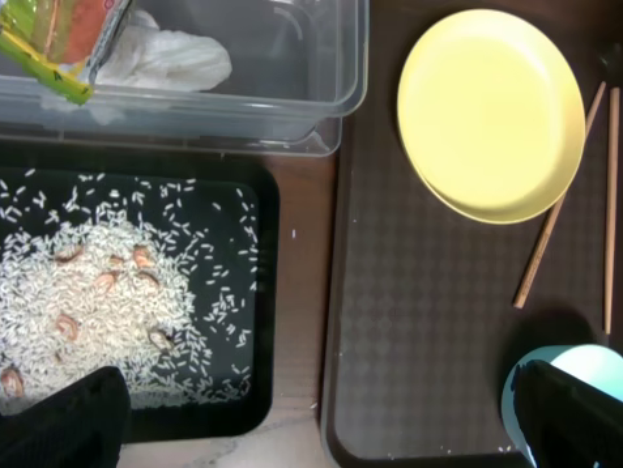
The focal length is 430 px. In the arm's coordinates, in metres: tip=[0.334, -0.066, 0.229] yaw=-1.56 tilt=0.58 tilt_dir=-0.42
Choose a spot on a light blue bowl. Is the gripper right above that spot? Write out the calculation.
Light blue bowl: pixel (592, 364)
Spot straight below the gripper: (234, 298)
Gap right in the image ≈ 0.310 m
Gap up in the image ≈ -0.060 m
Image right, in the arm's axes = (cos(yaw), sin(yaw)) = (cos(-1.56), sin(-1.56)) = (0.011, -1.000)
Image up, in the arm's axes = (-sin(yaw), cos(yaw)) = (1.000, 0.011)
Move = gap right × image right + gap up × image up = 0.310 × (0.011, -1.000) + (-0.060) × (1.000, 0.011) = (-0.057, -0.311) m
Goal = tip + move = (0.334, -0.066) + (-0.057, -0.311) = (0.277, -0.377) m
Length of the move = √((-0.057)² + (-0.311)²) = 0.316 m
Lined up (within 0.02 m)? 0.316 ≥ 0.02, so no
